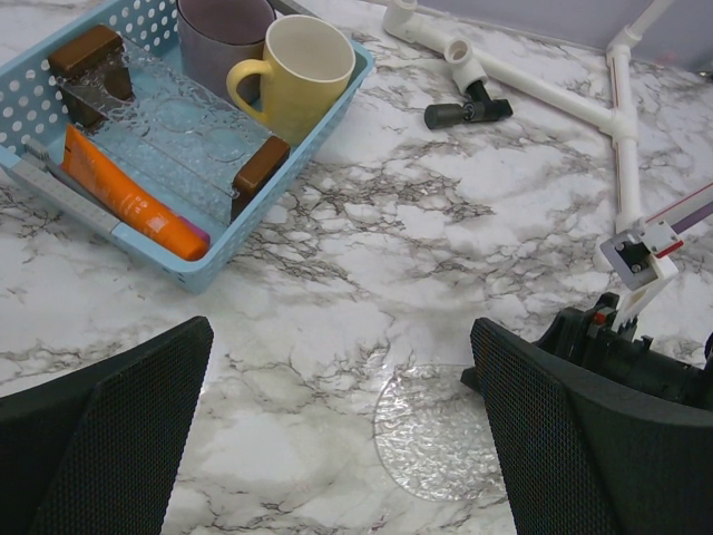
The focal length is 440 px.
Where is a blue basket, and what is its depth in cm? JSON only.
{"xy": [33, 110], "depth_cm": 35.7}
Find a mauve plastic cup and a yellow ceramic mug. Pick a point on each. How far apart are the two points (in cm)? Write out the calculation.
Mauve plastic cup: pixel (221, 32), depth ≈ 39.2 cm
Yellow ceramic mug: pixel (305, 67), depth ≈ 40.1 cm
Gap in the image plane ≈ 8.1 cm
Depth gap = 40.1 − 39.2 = 0.9 cm
Distance = √(gap in the image plane² + depth gap²) = √(8.1² + 0.9²) = 8.1 cm
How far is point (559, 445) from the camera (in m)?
0.086
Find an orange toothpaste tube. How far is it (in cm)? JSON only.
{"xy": [90, 167], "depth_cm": 34.4}
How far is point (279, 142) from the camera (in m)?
0.365
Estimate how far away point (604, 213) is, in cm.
57.3
